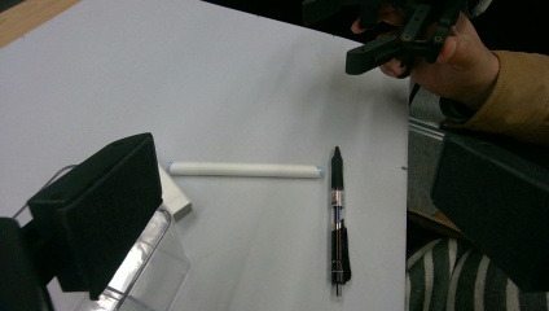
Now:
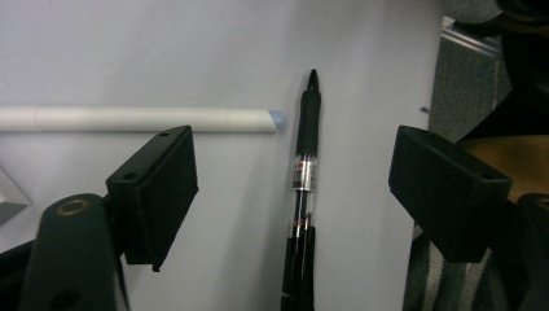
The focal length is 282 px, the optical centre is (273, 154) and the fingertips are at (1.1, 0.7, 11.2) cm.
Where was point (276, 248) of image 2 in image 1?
[324, 238]
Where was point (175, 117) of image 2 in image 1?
[267, 168]
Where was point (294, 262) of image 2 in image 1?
[337, 243]
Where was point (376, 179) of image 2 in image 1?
[379, 204]
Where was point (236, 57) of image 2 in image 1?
[293, 140]
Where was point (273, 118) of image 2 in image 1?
[318, 170]
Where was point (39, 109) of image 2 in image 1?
[200, 162]
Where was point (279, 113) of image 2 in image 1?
[321, 167]
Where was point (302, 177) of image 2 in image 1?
[337, 199]
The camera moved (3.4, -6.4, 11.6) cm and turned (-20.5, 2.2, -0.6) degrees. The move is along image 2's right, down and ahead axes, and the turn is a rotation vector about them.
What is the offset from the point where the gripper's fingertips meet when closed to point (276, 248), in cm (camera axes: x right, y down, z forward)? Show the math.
In image 1: (324, 238)
Lens distortion: small
Corrected for the turn = (324, 238) rotated by (20.5, -2.2, 0.6) degrees = (311, 135)
Parallax in y = 135 - 248 = -113 px
Pixels from centre = 135 - 154 = -19 px
Depth = (focal length * move down - pixels from centre * move ahead) / parallax = (282 * (-6.4) - (-19) * 11.6) / (-113) = (-1804.8 - (-220.4)) / (-113) = -1584.4 / (-113) = 14.0 cm
Right of the camera = (x - centre x) * depth / focal length = (276 - 273) * 14.0 / 282 = 0.1 cm
Down from the camera = (y - centre y) * depth / focal length = (248 - 154) * 14.0 / 282 = 4.7 cm
Offset = (right, down, depth) - fingertips = (0.1, 4.7, 14.0) - (1.1, 0.7, 11.2) = (-1.0, 4.0, 2.8) cm
Would the fingertips close on that exact spot? no
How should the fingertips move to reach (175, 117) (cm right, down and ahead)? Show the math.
In image 1: (267, 168)
Lens distortion: small
Corrected for the turn = (267, 168) rotated by (20.5, -2.2, 0.6) degrees = (256, 64)
Parallax in x = 256 - 175 = 81 px
Pixels from centre = 256 - 273 = -17 px
Depth = (focal length * move right - pixels from centre * move ahead) / parallax = (282 * 3.4 - (-17) * 11.6) / 81 = (958.8 - (-197.2)) / 81 = 1156 / 81 = 14.3 cm
Right of the camera = (x - centre x) * depth / focal length = (175 - 273) * 14.3 / 282 = -5.0 cm
Down from the camera = (y - centre y) * depth / focal length = (117 - 154) * 14.3 / 282 = -1.9 cm
Offset = (right, down, depth) - fingertips = (-5.0, -1.9, 14.3) - (1.1, 0.7, 11.2) = (-6.1, -2.6, 3.1) cm
Would the fingertips close on that exact spot? no
